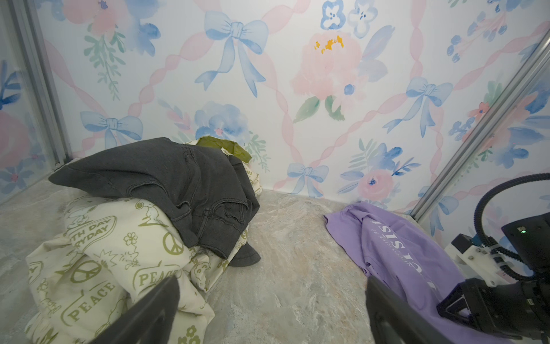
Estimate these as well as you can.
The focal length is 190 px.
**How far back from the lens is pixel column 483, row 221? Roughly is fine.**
24 inches

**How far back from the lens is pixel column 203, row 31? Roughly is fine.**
17 inches

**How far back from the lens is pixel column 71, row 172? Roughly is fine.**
12 inches

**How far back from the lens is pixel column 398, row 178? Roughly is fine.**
28 inches

